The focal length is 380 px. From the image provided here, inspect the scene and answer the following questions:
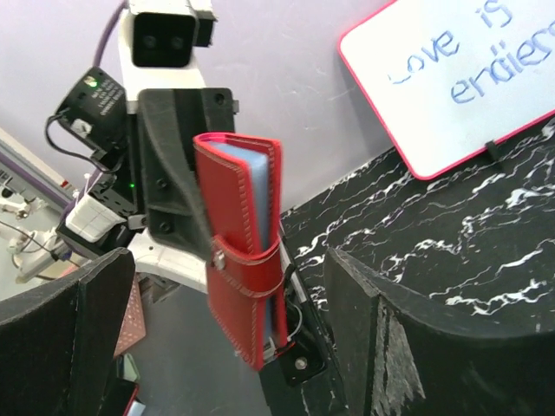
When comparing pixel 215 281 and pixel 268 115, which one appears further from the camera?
pixel 268 115

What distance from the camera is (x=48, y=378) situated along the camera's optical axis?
0.258 feet

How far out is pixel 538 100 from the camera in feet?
2.07

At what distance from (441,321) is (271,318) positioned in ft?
0.39

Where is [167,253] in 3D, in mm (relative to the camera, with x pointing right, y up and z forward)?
(-170, -70, 569)

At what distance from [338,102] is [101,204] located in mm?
513

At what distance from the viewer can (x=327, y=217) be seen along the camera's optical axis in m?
0.77

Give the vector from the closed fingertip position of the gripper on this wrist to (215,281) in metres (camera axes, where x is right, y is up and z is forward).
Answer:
(-0.014, -0.022, 0.059)

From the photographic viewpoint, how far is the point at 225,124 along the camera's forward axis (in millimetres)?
252

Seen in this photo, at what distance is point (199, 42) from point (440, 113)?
0.52 m

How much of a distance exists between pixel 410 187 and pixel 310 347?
34.0 centimetres

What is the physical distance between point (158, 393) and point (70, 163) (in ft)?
1.55

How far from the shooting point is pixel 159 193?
0.806 feet

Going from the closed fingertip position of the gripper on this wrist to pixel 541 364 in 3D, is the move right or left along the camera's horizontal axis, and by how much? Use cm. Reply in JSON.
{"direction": "right", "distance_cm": 5.2}

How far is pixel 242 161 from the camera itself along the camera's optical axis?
14.7cm

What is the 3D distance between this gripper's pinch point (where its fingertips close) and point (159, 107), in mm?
131

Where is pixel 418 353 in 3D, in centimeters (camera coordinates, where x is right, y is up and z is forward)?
(2.6, -2.7, 7.2)

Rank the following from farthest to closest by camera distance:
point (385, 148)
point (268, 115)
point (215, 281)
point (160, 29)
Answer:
point (385, 148) > point (268, 115) > point (160, 29) > point (215, 281)

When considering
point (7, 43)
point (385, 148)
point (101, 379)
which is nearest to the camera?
point (101, 379)

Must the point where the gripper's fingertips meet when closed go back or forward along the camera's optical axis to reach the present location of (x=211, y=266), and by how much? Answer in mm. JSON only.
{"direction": "forward", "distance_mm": 63}

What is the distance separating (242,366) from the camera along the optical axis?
2.108 ft

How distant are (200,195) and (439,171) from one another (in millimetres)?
561

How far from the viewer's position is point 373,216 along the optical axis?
2.331 ft

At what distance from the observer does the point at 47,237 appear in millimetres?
1234

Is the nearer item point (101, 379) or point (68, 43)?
point (101, 379)

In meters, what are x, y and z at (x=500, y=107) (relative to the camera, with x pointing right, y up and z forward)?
(0.362, 0.164, 0.641)

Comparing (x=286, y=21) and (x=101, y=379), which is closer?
(x=101, y=379)
